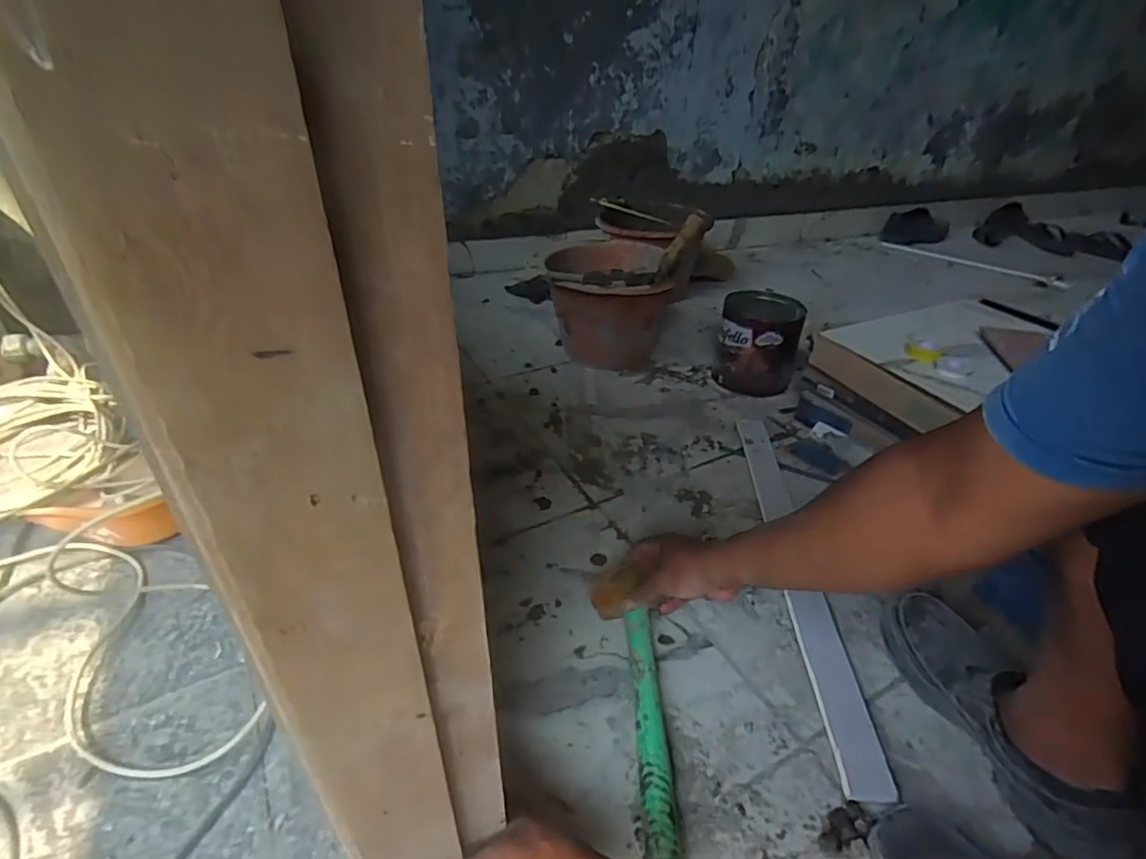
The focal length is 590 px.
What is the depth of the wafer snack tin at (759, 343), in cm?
111.8
